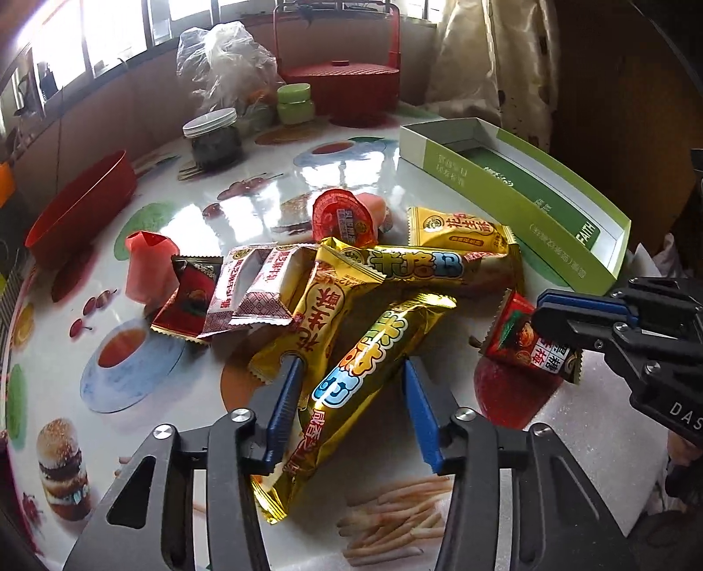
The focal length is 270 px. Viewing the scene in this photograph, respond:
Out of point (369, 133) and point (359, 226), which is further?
point (369, 133)

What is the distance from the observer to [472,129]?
0.289m

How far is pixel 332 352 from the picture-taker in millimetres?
138

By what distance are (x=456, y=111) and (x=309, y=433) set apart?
0.714m

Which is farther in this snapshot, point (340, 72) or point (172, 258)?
point (340, 72)

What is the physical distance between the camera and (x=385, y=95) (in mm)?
359

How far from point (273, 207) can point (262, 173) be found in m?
0.070

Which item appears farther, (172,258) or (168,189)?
(168,189)

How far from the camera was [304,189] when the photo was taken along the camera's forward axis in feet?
0.744

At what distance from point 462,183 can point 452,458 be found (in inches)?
8.69

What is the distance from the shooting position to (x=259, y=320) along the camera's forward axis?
12.2 cm

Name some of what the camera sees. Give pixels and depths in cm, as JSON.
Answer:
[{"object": "long gold bar", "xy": [351, 395], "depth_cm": 10.4}]

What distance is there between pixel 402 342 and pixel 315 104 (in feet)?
1.323

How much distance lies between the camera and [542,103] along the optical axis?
0.413 meters

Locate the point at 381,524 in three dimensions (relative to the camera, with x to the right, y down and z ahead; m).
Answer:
(0.014, 0.103, 0.088)

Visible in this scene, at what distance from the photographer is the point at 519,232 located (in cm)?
18.5

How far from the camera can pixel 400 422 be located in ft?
0.385

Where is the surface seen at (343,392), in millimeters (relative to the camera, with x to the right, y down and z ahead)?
(-2, 39, 104)
